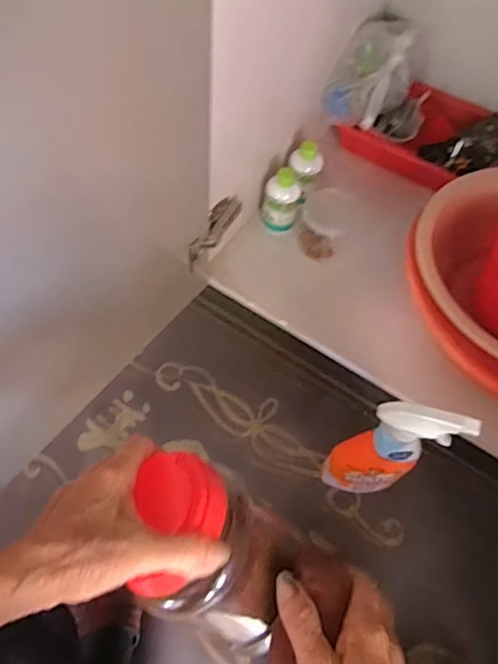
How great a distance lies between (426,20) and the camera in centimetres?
90.4

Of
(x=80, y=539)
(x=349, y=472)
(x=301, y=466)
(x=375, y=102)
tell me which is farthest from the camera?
(x=375, y=102)

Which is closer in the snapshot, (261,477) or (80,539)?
(80,539)

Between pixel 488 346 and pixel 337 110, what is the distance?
45.3 cm

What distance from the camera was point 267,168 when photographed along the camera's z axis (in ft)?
2.666

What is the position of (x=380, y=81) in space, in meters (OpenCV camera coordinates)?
(0.217, -0.413, 0.852)

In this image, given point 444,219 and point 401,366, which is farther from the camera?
point 401,366

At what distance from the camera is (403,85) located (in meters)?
0.884

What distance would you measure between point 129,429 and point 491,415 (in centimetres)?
53.4

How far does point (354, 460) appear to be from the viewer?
2.233 ft

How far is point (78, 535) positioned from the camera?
305 millimetres

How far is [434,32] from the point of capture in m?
0.916

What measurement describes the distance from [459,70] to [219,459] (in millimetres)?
787

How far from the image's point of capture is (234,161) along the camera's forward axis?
29.86 inches

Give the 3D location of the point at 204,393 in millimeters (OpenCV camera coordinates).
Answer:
(-69, 93, 821)

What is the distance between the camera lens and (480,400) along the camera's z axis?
82.7cm

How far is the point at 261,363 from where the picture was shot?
858 millimetres

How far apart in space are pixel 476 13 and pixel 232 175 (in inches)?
20.56

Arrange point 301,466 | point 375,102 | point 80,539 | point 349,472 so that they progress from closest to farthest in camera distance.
point 80,539 → point 349,472 → point 301,466 → point 375,102

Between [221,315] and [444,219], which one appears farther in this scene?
[221,315]

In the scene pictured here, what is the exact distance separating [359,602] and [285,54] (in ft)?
2.144

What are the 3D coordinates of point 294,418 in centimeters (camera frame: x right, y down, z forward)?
(7.0, 13.4, 85.5)

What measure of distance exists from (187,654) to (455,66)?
993 mm
